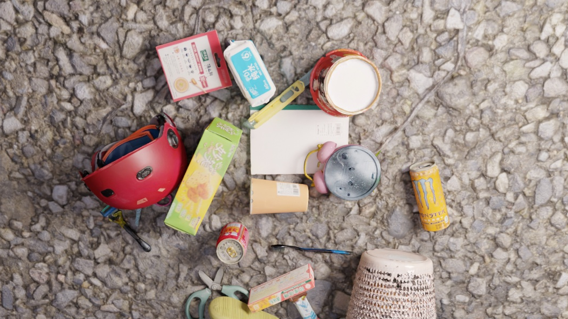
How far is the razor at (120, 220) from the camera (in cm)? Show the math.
Edge pixels: (103, 208), (151, 249)
Actual size across the view: about 14.3 cm
Size in pixels = sqrt((151 - 103)^2 + (249 - 208)^2) = 63 px
Focal length: about 490 px
Depth = focal length * actual size / size in pixels = 490 * 14.3 / 63 = 111.2 cm
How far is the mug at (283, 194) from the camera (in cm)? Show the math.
Edge pixels: (250, 196), (308, 196)
Actual size across the view: about 12.6 cm
Size in pixels = 308 - 250 = 58 px
Depth = focal length * actual size / size in pixels = 490 * 12.6 / 58 = 106.4 cm
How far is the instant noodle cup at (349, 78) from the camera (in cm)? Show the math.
Edge pixels: (308, 83), (381, 83)
Actual size across the view: about 14.1 cm
Size in pixels = 381 - 308 = 73 px
Depth = focal length * actual size / size in pixels = 490 * 14.1 / 73 = 94.6 cm
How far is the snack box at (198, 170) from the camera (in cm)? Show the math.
Edge pixels: (229, 122), (179, 231)
Actual size across the view: about 24.4 cm
Size in pixels = sqrt((229 - 179)^2 + (231 - 122)^2) = 120 px
Depth = focal length * actual size / size in pixels = 490 * 24.4 / 120 = 99.6 cm
